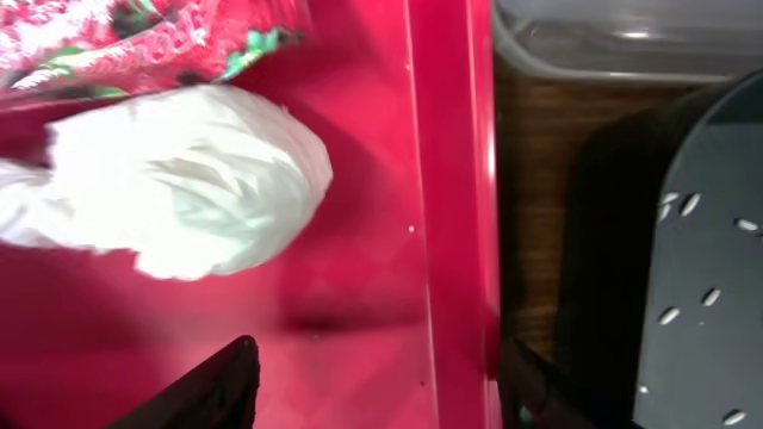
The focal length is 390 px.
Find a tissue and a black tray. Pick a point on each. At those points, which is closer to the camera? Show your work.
Tissue: at (179, 196), depth: about 7.2 cm
Black tray: at (703, 263), depth: about 11.7 cm
Depths: 7.2 < 11.7
Answer: tissue
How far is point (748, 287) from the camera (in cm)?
11.9
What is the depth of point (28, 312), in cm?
10.5
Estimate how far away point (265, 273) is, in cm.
10.8
